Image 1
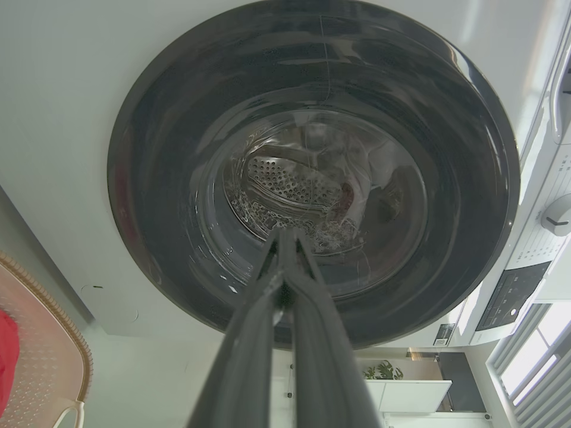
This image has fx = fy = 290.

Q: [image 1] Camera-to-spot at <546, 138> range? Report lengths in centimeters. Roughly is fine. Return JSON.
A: {"answer_cm": 31}
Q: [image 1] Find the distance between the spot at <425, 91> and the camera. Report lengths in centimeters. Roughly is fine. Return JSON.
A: {"answer_cm": 27}
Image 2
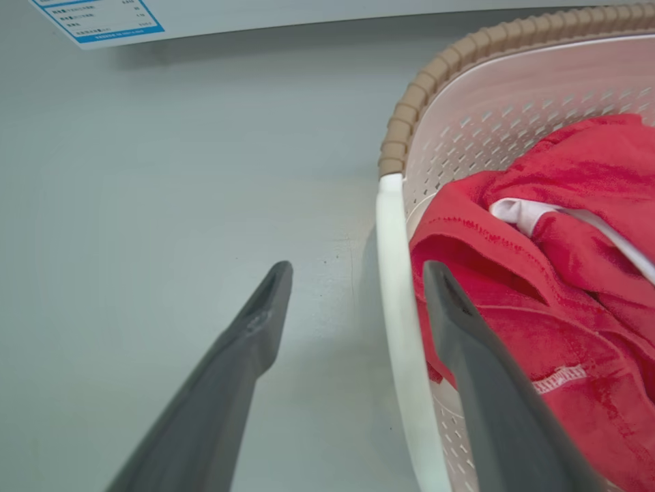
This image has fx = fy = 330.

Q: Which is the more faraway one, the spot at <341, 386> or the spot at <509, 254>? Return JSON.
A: {"answer": "spot at <341, 386>"}
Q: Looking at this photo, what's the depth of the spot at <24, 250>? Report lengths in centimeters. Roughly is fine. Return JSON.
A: {"answer_cm": 30}
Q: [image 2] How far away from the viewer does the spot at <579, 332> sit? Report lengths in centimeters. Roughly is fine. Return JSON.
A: {"answer_cm": 13}
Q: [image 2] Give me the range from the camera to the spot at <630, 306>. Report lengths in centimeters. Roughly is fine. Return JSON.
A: {"answer_cm": 15}
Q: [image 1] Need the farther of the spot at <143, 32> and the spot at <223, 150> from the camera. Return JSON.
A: {"answer": "spot at <223, 150>"}
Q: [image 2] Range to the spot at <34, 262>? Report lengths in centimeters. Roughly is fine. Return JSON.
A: {"answer_cm": 30}
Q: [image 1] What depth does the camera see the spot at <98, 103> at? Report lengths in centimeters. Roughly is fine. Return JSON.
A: {"answer_cm": 32}
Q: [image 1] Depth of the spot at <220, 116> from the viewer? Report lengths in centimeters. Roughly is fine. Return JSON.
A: {"answer_cm": 32}
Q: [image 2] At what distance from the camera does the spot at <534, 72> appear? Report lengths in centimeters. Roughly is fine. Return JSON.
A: {"answer_cm": 15}
